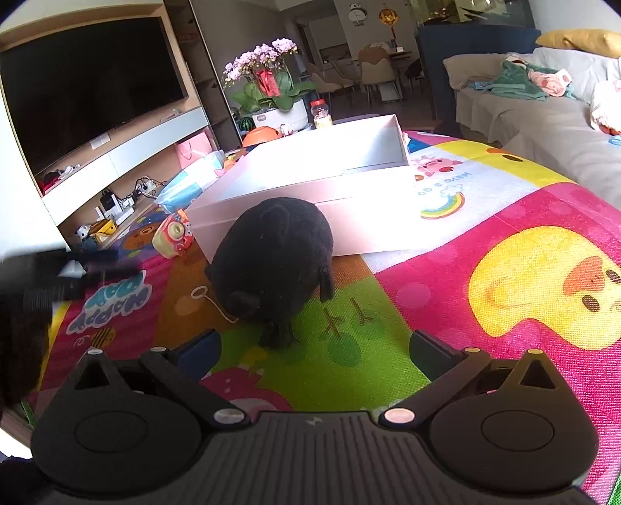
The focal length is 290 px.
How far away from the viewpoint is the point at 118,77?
147.9cm

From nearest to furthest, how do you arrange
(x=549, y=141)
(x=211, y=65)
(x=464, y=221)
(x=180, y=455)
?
(x=180, y=455), (x=464, y=221), (x=549, y=141), (x=211, y=65)

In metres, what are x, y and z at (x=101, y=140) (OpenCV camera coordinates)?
(-1.519, -0.869, 1.506)

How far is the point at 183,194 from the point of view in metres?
0.36

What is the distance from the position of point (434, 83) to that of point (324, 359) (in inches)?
84.80

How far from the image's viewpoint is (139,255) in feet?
1.27

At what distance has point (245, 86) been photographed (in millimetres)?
1182

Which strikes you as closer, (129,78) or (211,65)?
(129,78)

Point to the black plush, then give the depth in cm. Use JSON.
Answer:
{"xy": [273, 256], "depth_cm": 14.8}

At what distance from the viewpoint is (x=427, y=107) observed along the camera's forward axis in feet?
8.78

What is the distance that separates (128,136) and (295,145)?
2094 millimetres

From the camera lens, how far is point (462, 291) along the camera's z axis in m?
0.17

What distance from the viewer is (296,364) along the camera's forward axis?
0.17 m

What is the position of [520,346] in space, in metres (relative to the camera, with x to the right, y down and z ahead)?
(0.115, 0.047, 0.127)

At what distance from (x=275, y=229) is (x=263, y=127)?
992mm

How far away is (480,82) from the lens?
3.947ft

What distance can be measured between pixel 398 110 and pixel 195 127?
2.31m

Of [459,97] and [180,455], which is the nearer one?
[180,455]
